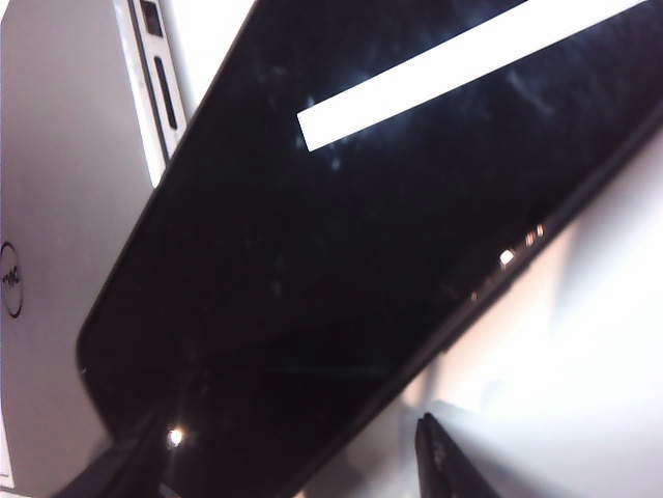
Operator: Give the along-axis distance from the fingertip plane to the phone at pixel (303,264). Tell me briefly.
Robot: Roughly 2.3 centimeters.
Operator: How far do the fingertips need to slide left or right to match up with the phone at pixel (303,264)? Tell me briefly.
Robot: Looks like 0.1 centimeters right.
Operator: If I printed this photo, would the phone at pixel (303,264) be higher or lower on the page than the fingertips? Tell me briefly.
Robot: The phone at pixel (303,264) is higher in the photo.
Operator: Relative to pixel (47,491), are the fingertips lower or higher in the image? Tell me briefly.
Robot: The fingertips are higher in the image.
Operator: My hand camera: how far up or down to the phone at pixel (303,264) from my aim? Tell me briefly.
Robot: A correction of 2.6 centimeters up.
